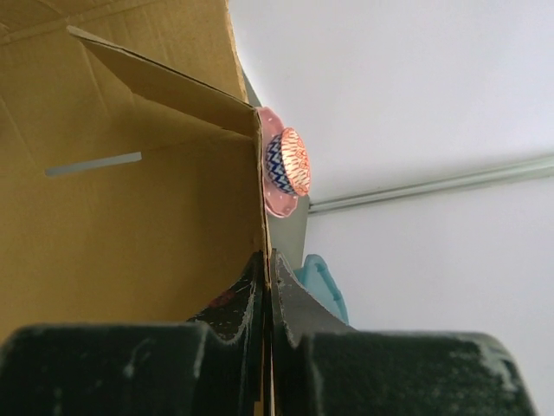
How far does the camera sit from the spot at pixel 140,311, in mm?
Close to 180 millimeters.
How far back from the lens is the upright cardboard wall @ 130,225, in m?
The upright cardboard wall @ 130,225 sits about 0.182 meters away.
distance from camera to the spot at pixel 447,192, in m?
0.785 meters.
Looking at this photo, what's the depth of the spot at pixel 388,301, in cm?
Around 67.1 centimeters.
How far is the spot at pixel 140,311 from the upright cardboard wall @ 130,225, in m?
They're about 0.046 meters apart.
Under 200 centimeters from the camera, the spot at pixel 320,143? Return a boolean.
true
